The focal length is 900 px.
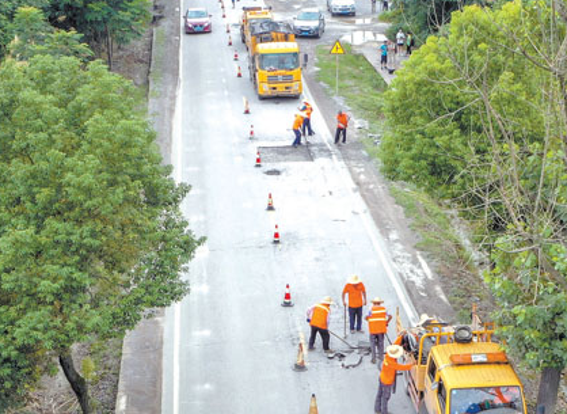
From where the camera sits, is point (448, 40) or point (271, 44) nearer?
point (448, 40)

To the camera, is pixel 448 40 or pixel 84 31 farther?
pixel 84 31

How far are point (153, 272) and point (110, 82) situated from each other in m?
3.57

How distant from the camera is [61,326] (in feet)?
46.8

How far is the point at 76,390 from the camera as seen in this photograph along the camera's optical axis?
1593 cm

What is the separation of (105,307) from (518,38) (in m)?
10.1

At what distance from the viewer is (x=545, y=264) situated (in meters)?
13.4

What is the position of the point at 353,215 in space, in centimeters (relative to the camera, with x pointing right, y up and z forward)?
(205, -24, 2638)

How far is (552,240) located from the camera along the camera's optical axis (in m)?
16.0

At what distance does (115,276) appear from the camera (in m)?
15.7

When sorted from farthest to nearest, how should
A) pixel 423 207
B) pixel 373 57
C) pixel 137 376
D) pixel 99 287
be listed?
pixel 373 57
pixel 423 207
pixel 137 376
pixel 99 287

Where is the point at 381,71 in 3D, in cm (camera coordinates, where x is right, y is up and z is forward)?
(452, 618, 4168)

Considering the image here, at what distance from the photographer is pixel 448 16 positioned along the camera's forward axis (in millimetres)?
40174

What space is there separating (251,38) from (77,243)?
92.3 ft

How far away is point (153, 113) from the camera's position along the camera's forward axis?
3544 centimetres

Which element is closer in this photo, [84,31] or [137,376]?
[137,376]

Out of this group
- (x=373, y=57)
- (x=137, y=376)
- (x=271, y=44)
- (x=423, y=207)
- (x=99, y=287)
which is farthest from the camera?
(x=373, y=57)

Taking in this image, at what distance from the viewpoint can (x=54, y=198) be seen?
14866 millimetres

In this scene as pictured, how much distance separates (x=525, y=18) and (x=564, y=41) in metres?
7.37

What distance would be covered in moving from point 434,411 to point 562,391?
4.59 meters

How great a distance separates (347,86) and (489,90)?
1825cm

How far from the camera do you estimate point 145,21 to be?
4512 cm

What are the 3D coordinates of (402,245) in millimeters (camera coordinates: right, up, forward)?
(3227, -1031, 24345)
